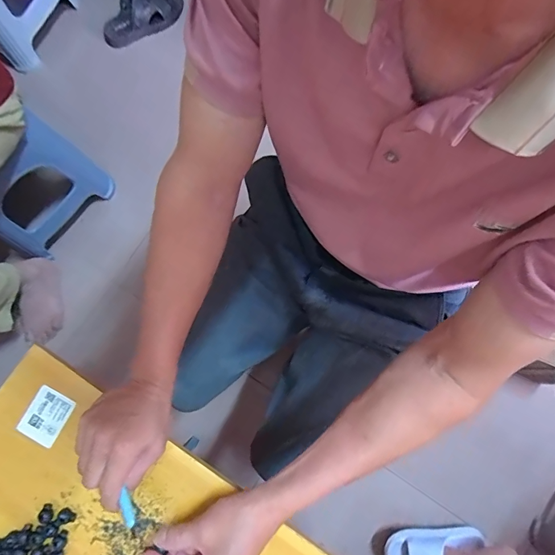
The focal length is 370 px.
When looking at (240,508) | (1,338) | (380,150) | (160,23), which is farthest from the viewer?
(160,23)

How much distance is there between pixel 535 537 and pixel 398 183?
3.148 feet

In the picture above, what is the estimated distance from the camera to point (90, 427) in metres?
0.373

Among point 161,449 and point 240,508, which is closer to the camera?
point 240,508

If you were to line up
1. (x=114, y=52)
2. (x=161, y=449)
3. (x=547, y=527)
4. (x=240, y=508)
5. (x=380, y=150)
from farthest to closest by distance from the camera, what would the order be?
1. (x=114, y=52)
2. (x=547, y=527)
3. (x=161, y=449)
4. (x=240, y=508)
5. (x=380, y=150)

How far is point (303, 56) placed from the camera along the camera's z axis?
0.270 metres

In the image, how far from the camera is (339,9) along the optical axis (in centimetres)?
23.1

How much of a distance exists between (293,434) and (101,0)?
4.753 feet

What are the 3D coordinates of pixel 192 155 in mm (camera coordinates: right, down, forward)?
(-82, -117, 365)

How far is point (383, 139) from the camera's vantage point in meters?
0.282

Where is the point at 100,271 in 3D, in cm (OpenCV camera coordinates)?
(-62.4, -1.9, 130.1)

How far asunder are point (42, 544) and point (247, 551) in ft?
0.785

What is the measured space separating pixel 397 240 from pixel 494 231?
0.106 metres

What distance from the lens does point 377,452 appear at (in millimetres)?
348

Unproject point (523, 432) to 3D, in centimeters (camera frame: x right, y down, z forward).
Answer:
(64.4, 40.6, 94.7)

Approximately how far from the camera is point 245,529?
33.9 cm

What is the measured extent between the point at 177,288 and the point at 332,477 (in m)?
0.247

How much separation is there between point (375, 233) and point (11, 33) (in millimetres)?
1235

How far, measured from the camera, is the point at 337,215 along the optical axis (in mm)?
407

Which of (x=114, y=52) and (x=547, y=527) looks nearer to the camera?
(x=547, y=527)

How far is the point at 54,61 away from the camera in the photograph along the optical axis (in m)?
1.189

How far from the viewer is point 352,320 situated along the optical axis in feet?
1.634

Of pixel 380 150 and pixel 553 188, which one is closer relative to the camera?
pixel 553 188
